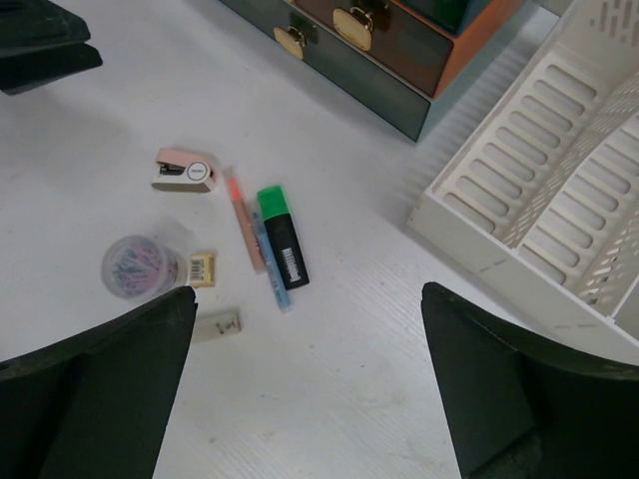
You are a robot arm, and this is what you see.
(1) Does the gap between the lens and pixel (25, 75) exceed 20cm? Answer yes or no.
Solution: Yes
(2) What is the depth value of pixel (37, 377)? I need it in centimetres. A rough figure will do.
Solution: 7
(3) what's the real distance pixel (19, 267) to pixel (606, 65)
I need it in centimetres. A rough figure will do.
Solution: 65
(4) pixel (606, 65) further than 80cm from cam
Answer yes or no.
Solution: No
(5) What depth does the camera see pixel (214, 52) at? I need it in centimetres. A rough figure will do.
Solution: 46
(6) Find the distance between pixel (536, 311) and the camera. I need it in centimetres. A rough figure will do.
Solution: 35
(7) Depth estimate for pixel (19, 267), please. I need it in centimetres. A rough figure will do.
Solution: 41
